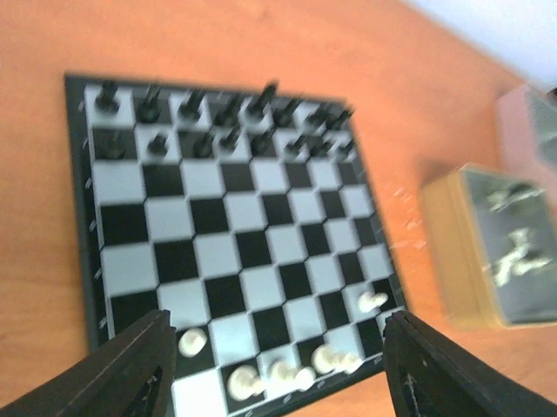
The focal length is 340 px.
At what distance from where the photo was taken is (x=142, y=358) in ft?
0.247

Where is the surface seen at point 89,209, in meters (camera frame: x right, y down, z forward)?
(-0.129, 0.000, 0.234)

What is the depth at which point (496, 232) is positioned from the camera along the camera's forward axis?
466 millimetres

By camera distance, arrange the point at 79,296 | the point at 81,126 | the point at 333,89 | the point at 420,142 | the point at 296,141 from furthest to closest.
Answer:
1. the point at 420,142
2. the point at 333,89
3. the point at 296,141
4. the point at 81,126
5. the point at 79,296

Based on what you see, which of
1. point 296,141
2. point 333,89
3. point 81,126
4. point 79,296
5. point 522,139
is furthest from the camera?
point 522,139

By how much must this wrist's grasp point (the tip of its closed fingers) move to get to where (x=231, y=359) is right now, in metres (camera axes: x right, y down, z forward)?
(-0.033, 0.072, 0.147)

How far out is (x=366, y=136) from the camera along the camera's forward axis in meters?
0.415

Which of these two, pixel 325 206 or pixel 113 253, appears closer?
pixel 113 253

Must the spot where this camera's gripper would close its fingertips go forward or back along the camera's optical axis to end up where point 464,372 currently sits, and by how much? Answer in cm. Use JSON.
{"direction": "back", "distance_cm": 3.6}

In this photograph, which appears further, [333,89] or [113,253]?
[333,89]

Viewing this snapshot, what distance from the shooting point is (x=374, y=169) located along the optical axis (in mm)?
402

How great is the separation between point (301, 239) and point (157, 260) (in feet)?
0.407

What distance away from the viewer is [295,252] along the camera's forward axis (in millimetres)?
296

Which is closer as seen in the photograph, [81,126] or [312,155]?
[81,126]

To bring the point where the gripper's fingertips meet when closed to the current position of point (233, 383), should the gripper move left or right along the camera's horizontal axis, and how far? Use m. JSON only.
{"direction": "left", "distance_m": 0.030}

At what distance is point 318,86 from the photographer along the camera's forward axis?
1.331 ft

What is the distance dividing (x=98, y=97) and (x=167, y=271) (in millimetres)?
142

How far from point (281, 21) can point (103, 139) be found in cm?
27.8

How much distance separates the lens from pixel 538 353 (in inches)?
16.79

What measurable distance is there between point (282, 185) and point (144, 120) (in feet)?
0.423

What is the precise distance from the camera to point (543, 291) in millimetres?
447

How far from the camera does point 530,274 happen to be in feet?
1.517

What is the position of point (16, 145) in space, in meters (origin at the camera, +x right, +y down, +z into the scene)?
(-0.185, -0.046, 0.240)

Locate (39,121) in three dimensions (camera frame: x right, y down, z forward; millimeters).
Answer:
(-177, -66, 253)

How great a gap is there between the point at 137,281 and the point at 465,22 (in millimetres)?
747

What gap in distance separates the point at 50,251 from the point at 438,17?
0.741 metres

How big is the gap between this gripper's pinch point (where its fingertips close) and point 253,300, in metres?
0.174
